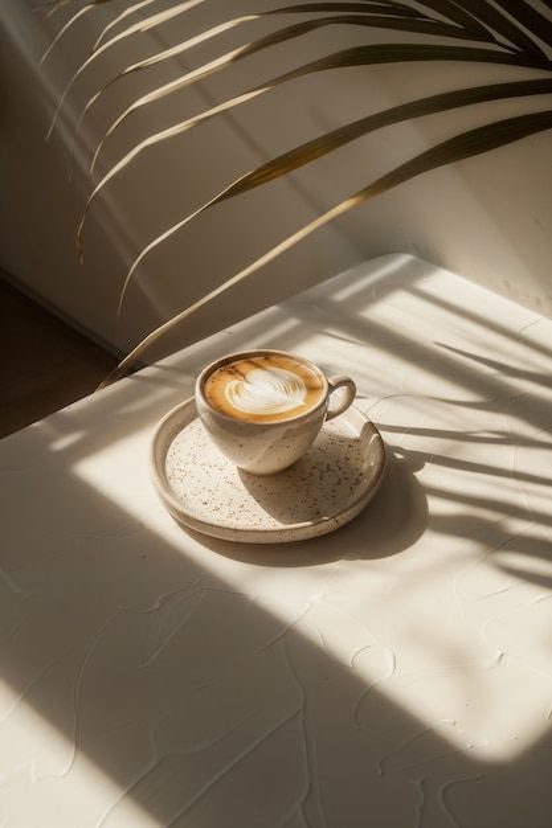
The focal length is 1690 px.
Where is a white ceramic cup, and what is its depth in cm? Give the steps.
Location: (268, 406)
Edge pixels: (197, 413), (354, 398)
Size in pixels = √((354 − 197)² + (413 − 398)²) = 158 px
Actual size ≈ 10.4 cm
Distance = focal length × actual size ÷ size in pixels = 1690 × 10.4 ÷ 158 = 111.2 cm
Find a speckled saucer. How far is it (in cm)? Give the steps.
Location: (265, 496)
Edge pixels: (154, 480), (381, 478)
Size in pixels = √((381 − 154)² + (480 − 478)²) = 227 px
Actual size ≈ 15.4 cm
Distance = focal length × actual size ÷ size in pixels = 1690 × 15.4 ÷ 227 = 114.7 cm
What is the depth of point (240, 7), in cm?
147.5
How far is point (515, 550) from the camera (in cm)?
110.4
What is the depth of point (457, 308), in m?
1.39
